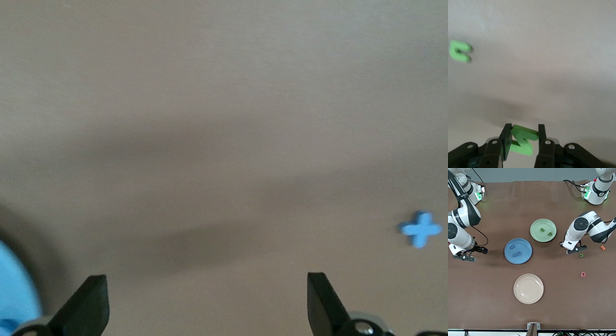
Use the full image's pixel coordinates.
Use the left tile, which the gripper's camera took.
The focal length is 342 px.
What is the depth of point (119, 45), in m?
0.245
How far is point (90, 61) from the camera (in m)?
0.247
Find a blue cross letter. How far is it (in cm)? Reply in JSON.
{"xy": [421, 230], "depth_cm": 27.2}
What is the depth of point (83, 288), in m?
0.134
